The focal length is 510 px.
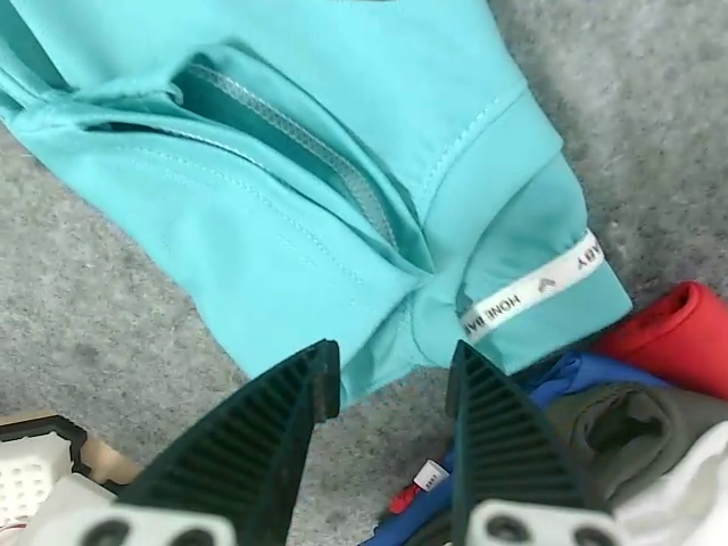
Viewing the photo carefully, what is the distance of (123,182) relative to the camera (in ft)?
0.562

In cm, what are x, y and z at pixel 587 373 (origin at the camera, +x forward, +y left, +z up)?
(16.7, -6.9, -3.3)

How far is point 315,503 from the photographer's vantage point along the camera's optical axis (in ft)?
0.844

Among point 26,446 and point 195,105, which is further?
point 26,446

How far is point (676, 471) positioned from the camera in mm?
144

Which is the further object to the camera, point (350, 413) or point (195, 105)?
point (350, 413)

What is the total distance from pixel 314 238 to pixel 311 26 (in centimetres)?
6.4

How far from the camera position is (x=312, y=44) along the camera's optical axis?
0.157 metres

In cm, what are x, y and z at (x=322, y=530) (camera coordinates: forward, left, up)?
(26.7, 2.7, -13.3)

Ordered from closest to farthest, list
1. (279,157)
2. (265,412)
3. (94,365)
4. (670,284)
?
(265,412), (279,157), (670,284), (94,365)

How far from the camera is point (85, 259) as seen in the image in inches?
7.79

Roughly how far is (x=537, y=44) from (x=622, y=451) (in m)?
0.122

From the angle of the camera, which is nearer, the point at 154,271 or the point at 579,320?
the point at 579,320

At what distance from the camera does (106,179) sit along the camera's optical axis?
17.1 centimetres

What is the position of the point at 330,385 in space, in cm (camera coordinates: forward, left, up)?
(12.0, 1.0, -2.6)

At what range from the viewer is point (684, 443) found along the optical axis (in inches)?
5.72

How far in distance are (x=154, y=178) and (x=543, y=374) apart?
0.490ft

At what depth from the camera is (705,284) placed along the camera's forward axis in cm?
18.6

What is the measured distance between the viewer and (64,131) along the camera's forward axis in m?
0.162

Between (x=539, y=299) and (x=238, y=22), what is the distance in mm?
127

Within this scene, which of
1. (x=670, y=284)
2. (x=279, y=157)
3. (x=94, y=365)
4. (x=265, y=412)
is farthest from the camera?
(x=94, y=365)
